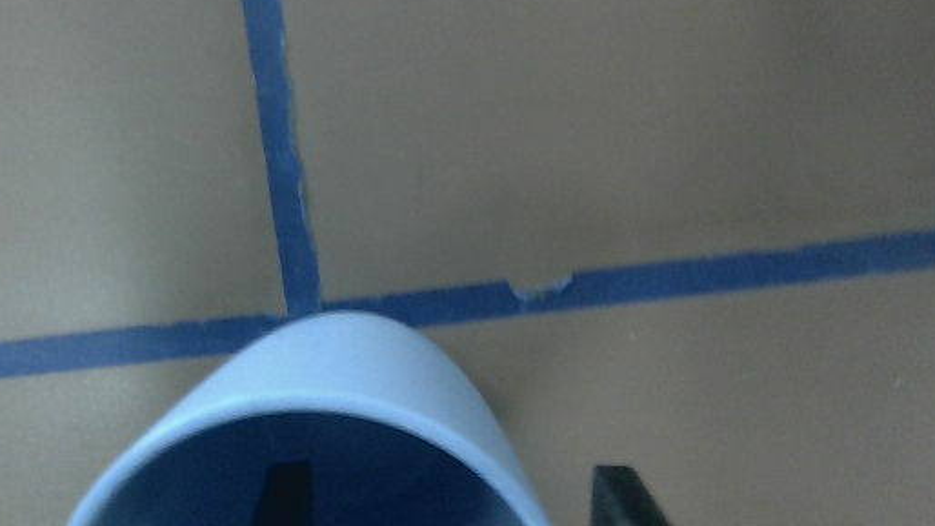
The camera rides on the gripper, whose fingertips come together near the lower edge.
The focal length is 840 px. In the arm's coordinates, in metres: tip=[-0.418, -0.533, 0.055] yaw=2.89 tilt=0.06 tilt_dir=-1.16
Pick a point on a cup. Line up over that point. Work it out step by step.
Cup: pixel (324, 488)
Going straight down, the gripper lands at: (440, 409)
Error right in the image ≈ -0.032 m
Error up in the image ≈ -0.022 m
Image right, in the arm's axes = (cos(yaw), sin(yaw)) = (cos(2.89), sin(2.89)) = (-0.969, 0.249)
Image up, in the arm's axes = (-sin(yaw), cos(yaw)) = (-0.249, -0.969)
Move = error right × image right + error up × image up = -0.032 × (-0.969, 0.249) + (-0.022) × (-0.249, -0.969) = (0.036, 0.013) m
Target = tip + move = (-0.418, -0.533) + (0.036, 0.013) = (-0.382, -0.520) m
Length of the move = √(0.036² + 0.013²) = 0.038 m
Already lined up (within 0.02 m)? 0.038 ≥ 0.02, so no
